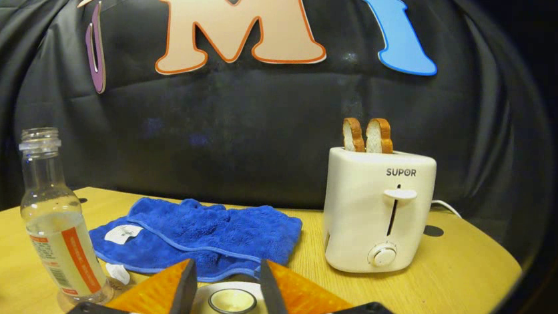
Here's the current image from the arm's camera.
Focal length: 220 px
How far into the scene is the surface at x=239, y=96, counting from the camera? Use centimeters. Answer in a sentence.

From the lens, the surface at x=239, y=96 is about 43.1 cm away.

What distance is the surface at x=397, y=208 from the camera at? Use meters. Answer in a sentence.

In camera coordinates, the surface at x=397, y=208 has a depth of 0.211 m.

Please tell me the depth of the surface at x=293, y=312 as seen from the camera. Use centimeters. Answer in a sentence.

In camera coordinates, the surface at x=293, y=312 has a depth of 6.9 cm.

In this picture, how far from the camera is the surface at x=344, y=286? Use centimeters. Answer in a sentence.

The estimated depth of the surface at x=344, y=286 from the camera is 21.2 cm.

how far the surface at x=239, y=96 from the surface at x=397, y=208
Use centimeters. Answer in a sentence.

Going straight from the surface at x=239, y=96 to the surface at x=397, y=208 covers 37.4 cm.

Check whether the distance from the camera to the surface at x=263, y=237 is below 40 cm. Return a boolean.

true

